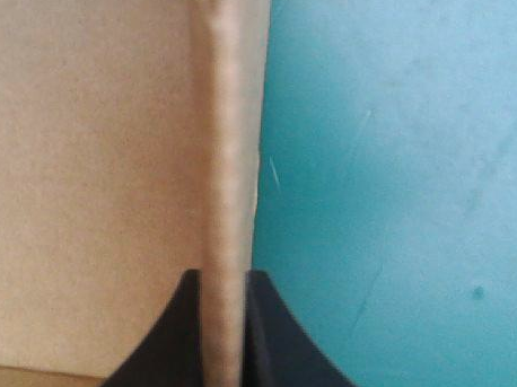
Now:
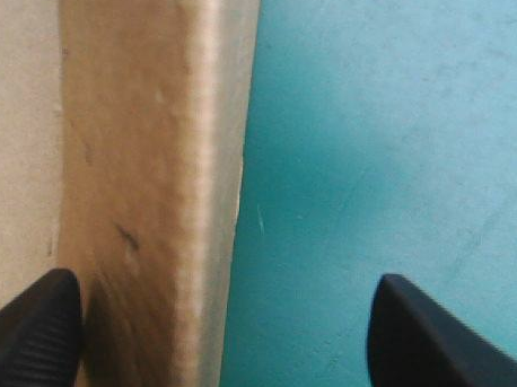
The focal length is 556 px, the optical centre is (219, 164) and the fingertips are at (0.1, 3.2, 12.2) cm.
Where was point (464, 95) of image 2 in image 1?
[461, 21]
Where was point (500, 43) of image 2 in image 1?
out of view
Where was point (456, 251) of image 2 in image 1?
[472, 180]
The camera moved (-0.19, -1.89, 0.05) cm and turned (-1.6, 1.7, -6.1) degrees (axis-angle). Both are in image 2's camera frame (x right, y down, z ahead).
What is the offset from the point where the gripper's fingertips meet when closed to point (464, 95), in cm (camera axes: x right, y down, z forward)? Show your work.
Same point in image 1: (461, 21)
Lens distortion: small
Corrected for the turn = (461, 21) rotated by (1.6, -1.7, 6.1) degrees = (458, 32)
Shift in y = 32 − 95 = -63 px
Pixels from centre = 32 − 164 = -132 px
Depth = (focal length × move down − pixels from centre × move ahead) ÷ shift = (556 × (-1.89) − (-132) × 0.05) ÷ (-63) = (-1050.84 − (-6.6)) ÷ (-63) = -1044.24 ÷ (-63) = 16.6 cm
Right of the camera = (x − centre x) × depth ÷ focal length = (464 − 219) × 16.6 ÷ 556 = 7.3 cm
Down from the camera = (y − centre y) × depth ÷ focal length = (95 − 164) × 16.6 ÷ 556 = -2.1 cm
From the fingertips = (right, down, depth) − fingertips = (7.3, -2.1, 16.6) − (0.1, 3.2, 12.2) = (7.2, -5.3, 4.4) cm
Would the fingertips close on that exact spot? no
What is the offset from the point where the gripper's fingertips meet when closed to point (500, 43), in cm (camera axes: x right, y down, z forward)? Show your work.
Same point in image 1: out of view, so can't triangulate
Estimated depth ≈ 16.1 cm
Right of the camera = (x − centre x) × depth ÷ focal length = (500 − 219) × 16.1 ÷ 556 = 8.1 cm
Down from the camera = (y − centre y) × depth ÷ focal length = (43 − 164) × 16.1 ÷ 556 = -3.5 cm
From the fingertips = (right, down, depth) − fingertips = (8.1, -3.5, 16.1) − (0.1, 3.2, 12.2) = (8.0, -6.7, 3.9) cm
Would the fingertips close on that exact spot? no
